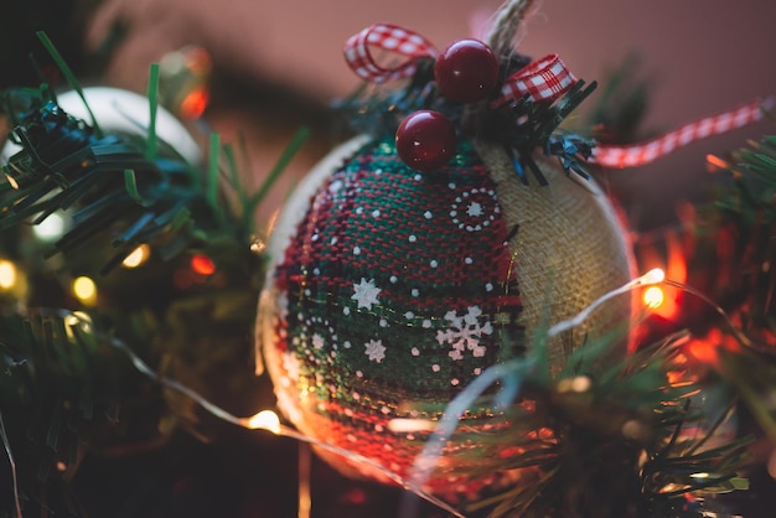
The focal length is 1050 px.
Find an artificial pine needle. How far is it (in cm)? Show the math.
Location: (153, 112)
Edge pixels: (150, 160), (154, 63)
Apparent span = √((154 − 150)² + (160 − 63)²) = 97 px
Physical span ≈ 2.3 cm
Depth = focal length × physical span / apparent span = 1050 × 2.3 / 97 = 24.9 cm
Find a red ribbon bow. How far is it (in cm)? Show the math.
Location: (418, 46)
Edge pixels: (346, 46), (572, 86)
Apparent span = √((572 − 346)² + (86 − 46)²) = 230 px
Physical span ≈ 5.1 cm
Depth = focal length × physical span / apparent span = 1050 × 5.1 / 230 = 23.3 cm
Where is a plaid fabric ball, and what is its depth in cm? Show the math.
Location: (420, 290)
Edge pixels: (272, 376), (599, 193)
Apparent span = √((599 − 272)² + (376 − 193)²) = 375 px
Physical span ≈ 7.8 cm
Depth = focal length × physical span / apparent span = 1050 × 7.8 / 375 = 21.8 cm
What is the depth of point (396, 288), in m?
0.216
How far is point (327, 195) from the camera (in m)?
0.230
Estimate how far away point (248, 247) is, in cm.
25.5
